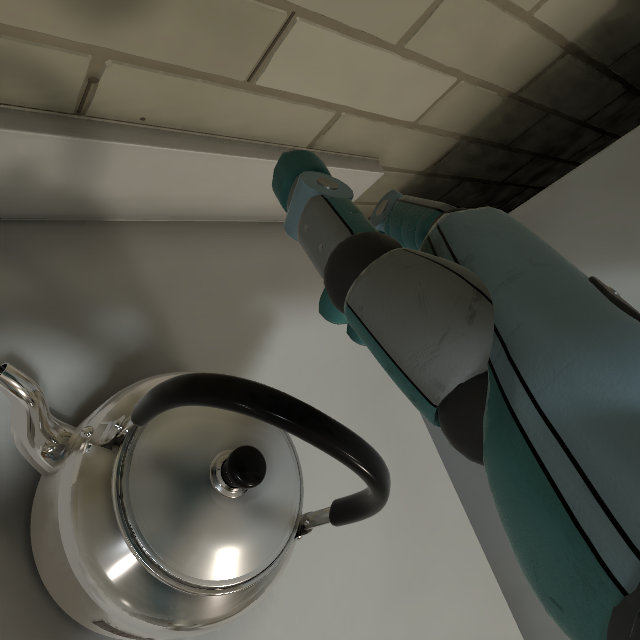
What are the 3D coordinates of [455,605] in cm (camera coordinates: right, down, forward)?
(12.5, 26.3, 46.9)

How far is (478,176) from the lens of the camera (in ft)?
2.357

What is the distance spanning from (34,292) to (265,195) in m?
0.222

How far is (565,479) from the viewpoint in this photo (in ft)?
0.236

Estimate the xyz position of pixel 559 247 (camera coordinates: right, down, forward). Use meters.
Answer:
(0.243, -0.074, 0.516)

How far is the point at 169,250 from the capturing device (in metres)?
0.447

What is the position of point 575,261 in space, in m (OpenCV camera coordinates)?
(0.255, -0.058, 0.507)

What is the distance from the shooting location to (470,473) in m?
0.625

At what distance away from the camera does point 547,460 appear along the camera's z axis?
75 millimetres

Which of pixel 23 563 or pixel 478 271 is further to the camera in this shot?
pixel 23 563

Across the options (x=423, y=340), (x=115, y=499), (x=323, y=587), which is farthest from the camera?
(x=323, y=587)

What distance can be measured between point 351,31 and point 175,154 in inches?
6.12

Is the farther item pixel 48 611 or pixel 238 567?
pixel 48 611

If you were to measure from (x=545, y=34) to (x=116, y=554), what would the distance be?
1.732 feet

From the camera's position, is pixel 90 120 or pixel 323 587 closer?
pixel 90 120

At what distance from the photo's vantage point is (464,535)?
1.691 ft

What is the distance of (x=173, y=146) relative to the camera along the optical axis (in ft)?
1.229

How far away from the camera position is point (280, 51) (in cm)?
35.3

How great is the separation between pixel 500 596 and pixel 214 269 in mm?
428

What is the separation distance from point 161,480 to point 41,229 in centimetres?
23.9

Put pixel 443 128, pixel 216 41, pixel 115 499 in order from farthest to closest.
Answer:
pixel 443 128 → pixel 216 41 → pixel 115 499

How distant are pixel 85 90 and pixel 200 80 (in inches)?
2.94

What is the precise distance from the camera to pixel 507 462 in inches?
3.17
